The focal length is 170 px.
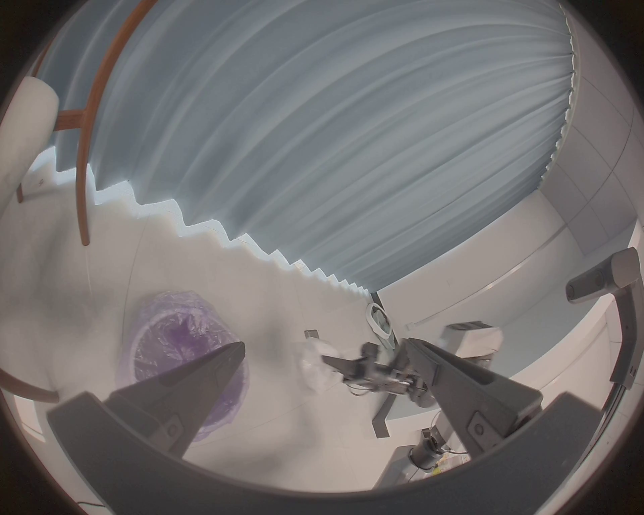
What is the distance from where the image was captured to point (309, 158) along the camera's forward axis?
0.531 meters

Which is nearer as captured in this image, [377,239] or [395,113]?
[395,113]

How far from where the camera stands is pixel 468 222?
124.2 cm

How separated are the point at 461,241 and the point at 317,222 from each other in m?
1.725

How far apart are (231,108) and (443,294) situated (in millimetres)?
2276

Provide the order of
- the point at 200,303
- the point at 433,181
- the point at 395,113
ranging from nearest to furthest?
the point at 200,303 < the point at 395,113 < the point at 433,181

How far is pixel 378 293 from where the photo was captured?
209.4 centimetres

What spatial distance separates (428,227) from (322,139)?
995 millimetres

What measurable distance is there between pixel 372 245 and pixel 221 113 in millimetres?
1054

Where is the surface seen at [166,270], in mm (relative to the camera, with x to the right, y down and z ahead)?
(-507, 40, 456)

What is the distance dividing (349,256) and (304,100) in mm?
972

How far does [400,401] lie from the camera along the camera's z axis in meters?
0.996

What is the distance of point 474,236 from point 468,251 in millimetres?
194

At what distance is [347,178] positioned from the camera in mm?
660

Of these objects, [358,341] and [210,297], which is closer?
[210,297]

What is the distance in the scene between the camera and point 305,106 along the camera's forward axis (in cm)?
41.5

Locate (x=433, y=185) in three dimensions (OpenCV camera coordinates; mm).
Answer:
(607, -395, 802)

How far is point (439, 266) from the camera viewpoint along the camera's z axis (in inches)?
69.32

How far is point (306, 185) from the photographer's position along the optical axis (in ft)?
2.188

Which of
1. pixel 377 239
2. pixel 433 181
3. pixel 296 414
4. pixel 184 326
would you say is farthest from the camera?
pixel 377 239

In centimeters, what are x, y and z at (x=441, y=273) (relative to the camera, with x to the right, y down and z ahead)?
(136.6, 17.3, 174.3)

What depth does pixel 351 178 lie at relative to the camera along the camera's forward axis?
0.661 meters

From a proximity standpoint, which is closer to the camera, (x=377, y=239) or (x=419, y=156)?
(x=419, y=156)
